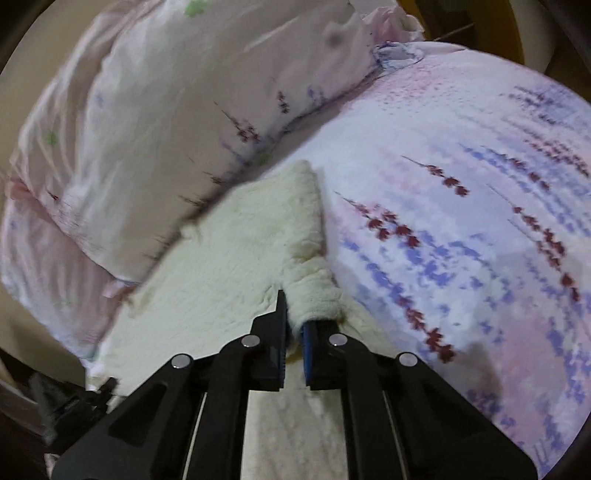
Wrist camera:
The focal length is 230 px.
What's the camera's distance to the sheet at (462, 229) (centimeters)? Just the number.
10.3
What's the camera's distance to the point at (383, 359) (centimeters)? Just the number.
7.1
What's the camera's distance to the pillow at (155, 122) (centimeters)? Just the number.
16.5
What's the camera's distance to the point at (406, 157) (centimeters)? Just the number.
15.0
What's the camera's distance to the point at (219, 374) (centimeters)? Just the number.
5.9
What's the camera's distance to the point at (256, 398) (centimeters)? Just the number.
11.4
